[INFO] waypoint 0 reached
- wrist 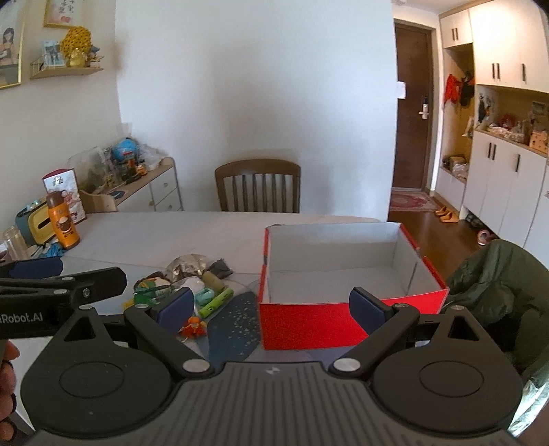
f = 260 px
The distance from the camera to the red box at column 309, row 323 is 331 mm.
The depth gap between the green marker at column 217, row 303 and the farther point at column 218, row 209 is 1119 mm.
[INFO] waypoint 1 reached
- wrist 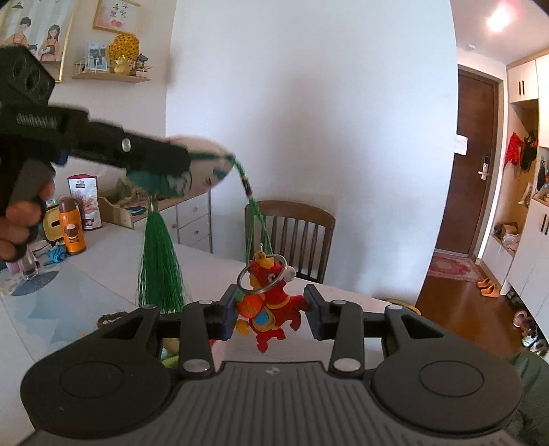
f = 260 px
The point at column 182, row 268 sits 694 mm from the camera.
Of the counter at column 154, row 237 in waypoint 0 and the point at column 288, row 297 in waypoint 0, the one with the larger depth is the counter at column 154, row 237 in waypoint 0.
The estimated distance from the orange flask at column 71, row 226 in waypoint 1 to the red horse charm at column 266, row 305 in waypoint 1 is 852 mm.
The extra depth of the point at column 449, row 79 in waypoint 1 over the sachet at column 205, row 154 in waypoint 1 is 682 mm.
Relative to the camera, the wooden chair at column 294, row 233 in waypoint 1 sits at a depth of 1289 mm.
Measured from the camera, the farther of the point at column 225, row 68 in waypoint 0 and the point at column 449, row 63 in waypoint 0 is the point at column 449, row 63 in waypoint 0.
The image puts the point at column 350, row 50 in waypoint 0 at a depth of 1048 mm.
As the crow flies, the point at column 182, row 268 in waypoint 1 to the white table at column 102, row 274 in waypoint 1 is 247 mm.
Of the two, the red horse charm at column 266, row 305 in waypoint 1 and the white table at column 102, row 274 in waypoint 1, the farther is the white table.
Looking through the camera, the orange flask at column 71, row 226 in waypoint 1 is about 662 mm away.
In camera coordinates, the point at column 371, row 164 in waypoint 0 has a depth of 1341 mm.
